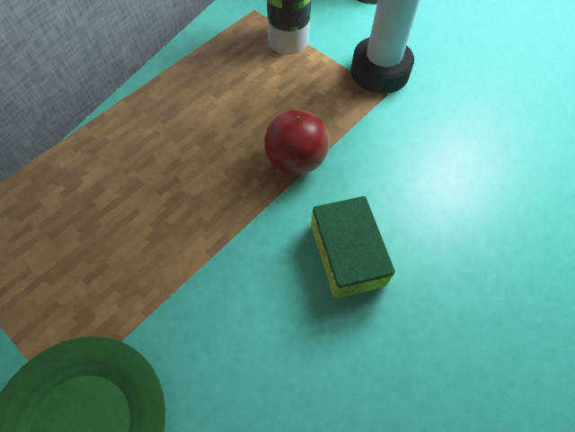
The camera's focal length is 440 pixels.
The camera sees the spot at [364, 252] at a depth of 45 cm.
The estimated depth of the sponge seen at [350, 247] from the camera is 45 cm.
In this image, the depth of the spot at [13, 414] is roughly 40 cm.
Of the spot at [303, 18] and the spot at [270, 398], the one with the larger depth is the spot at [303, 18].
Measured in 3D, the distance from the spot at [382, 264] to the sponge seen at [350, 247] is 4 cm.
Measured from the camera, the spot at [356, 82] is 61 cm away.
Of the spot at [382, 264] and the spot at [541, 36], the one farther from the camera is the spot at [541, 36].
